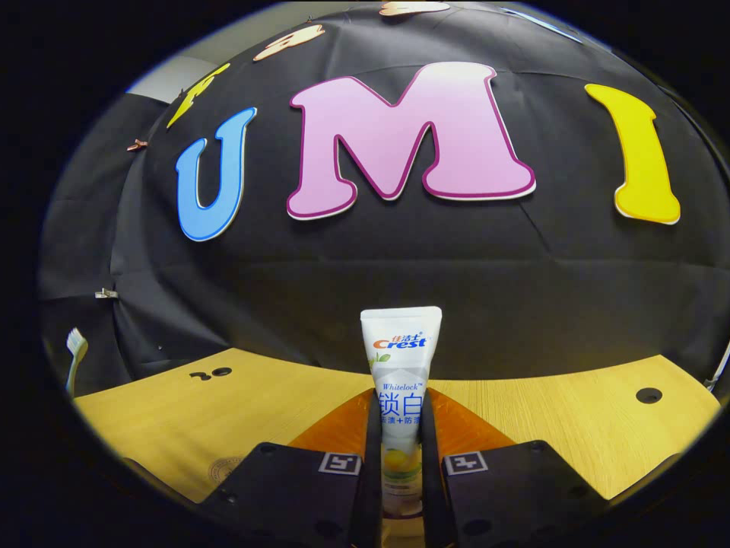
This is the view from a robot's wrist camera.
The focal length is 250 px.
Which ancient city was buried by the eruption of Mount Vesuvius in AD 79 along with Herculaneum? Pompeii was buried by that eruption.
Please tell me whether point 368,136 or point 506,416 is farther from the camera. point 368,136
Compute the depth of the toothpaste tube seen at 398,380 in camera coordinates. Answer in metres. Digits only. 0.113
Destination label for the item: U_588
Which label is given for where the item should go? The item should go to U_588.
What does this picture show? A gripper holds a tube of Crest toothpaste above a wooden table, with large colourful letters on a black backdrop behind it.
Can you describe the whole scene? Through a round fisheye view, a two-fingered gripper holds an upright white toothpaste tube in front of a light wooden table. Behind the table hangs a black cloth backdrop decorated with big letters in blue, pink and yellow. The bristled end of a toothbrush is visible at the left edge.
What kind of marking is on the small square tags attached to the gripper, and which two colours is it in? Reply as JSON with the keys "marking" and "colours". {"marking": "blocky square marker pattern", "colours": ["black", "white"]}
